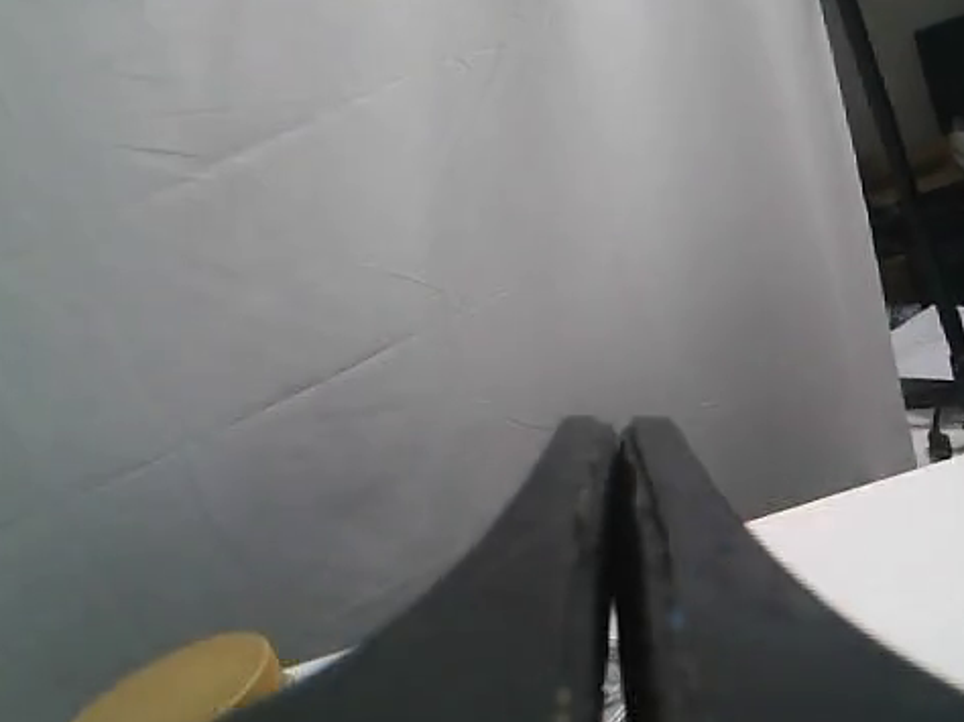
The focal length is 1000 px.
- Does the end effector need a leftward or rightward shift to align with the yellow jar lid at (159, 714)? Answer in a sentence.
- In this image, the yellow jar lid at (159, 714) sits on the gripper's left.
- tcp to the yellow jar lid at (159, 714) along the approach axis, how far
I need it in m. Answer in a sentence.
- The forward distance from the fingertips along the approach axis to the yellow jar lid at (159, 714) is 0.231 m.
